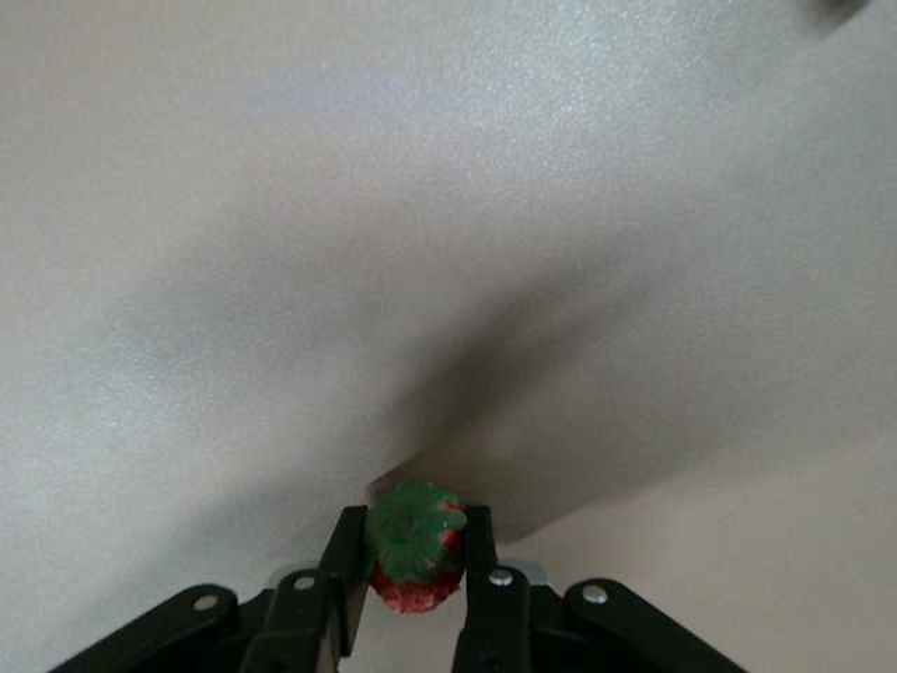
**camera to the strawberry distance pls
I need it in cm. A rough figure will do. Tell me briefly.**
I'd estimate 13 cm.

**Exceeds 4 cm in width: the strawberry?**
no

